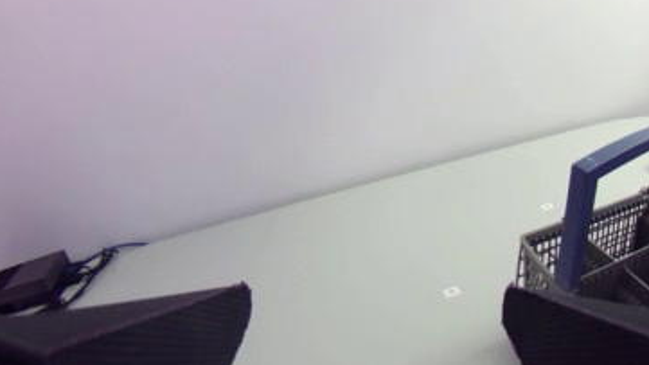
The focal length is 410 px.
Input: Of the two, the point at [92, 254] and the point at [229, 306], which is closest to the camera? Use a full sentence.
Output: Depth-wise, of the point at [92, 254] and the point at [229, 306], the nearer is the point at [229, 306].
Input: camera distance: the point at [549, 310] less than the point at [410, 173]? Reply YES or NO.
Output: YES
Input: Roughly how far is the point at [410, 173] from the point at [124, 216] in the actual scene? [mm] Use a full sentence.
Output: The real-world distance between the point at [410, 173] and the point at [124, 216] is approximately 590 millimeters.
